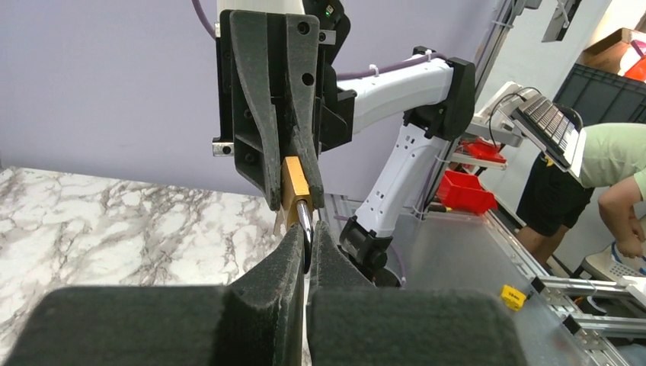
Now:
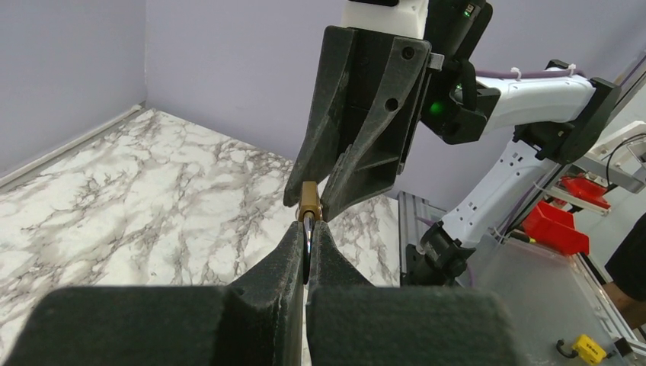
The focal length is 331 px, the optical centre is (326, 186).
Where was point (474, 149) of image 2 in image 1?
[376, 136]
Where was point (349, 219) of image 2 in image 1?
[268, 237]
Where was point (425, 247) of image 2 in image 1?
[344, 244]
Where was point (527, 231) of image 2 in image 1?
[442, 201]
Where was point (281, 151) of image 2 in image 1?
[182, 181]
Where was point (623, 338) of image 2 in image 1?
[537, 276]
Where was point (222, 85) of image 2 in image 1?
[93, 124]
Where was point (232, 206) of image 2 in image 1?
[131, 257]
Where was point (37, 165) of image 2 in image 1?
out of view
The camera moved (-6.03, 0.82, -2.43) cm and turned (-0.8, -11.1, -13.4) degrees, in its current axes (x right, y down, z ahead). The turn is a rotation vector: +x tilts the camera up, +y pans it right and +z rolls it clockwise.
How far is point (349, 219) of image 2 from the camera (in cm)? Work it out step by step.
Same point in image 1: (268, 237)
Lens distortion: small
Corrected for the turn = (268, 237) rotated by (0.8, 11.1, 13.4) degrees = (323, 224)
Disparity in x = 323 − 349 = -26 px
Pixels from centre = 323 − 326 = -3 px
Depth = (focal length × move right − pixels from centre × move ahead) ÷ disparity = (331 × (-6.03) − (-3) × (-2.43)) ÷ (-26) = (-1995.93 − 7.29) ÷ (-26) = -2003.22 ÷ (-26) = 77.0 cm
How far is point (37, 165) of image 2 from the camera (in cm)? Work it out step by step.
Same point in image 1: out of view, so can't triangulate
Depth ≈ 60.1 cm
